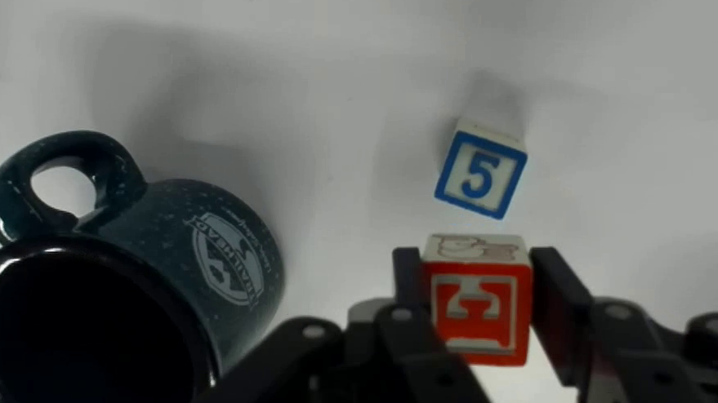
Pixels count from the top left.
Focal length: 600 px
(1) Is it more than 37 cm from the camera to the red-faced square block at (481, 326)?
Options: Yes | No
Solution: No
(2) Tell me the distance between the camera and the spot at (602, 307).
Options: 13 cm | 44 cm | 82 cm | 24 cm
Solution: 13 cm
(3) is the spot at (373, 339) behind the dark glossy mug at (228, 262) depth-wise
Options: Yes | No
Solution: No
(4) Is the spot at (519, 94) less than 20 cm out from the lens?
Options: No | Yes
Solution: No
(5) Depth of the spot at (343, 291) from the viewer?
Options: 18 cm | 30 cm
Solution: 30 cm
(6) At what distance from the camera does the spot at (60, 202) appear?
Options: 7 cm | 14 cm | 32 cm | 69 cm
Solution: 32 cm
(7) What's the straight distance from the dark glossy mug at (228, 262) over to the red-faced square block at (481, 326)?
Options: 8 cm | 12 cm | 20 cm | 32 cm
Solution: 12 cm
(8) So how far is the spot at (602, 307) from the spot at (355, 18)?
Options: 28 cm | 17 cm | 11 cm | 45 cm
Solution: 17 cm
